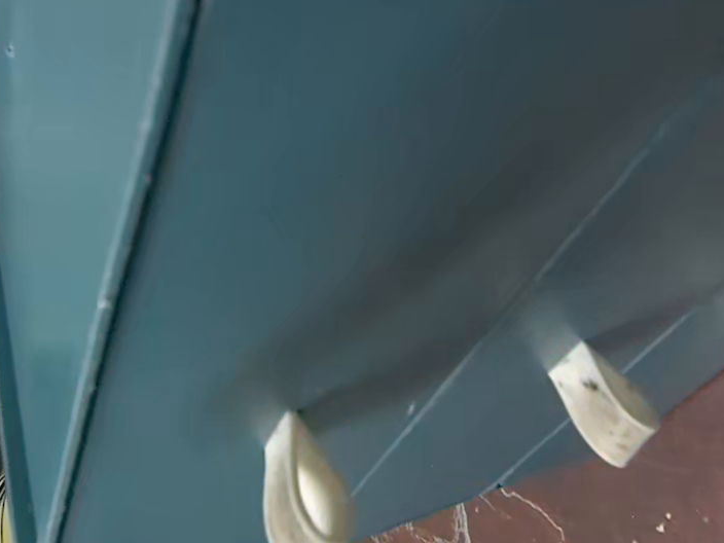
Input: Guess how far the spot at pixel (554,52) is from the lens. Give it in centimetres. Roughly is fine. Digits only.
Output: 7
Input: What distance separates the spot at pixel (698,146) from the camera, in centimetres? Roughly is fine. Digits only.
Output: 11
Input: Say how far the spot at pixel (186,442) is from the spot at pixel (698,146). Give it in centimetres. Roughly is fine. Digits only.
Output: 9
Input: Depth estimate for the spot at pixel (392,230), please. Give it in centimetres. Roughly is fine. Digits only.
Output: 9
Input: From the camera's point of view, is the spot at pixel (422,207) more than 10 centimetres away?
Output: nope
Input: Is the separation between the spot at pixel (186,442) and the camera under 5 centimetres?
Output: nope
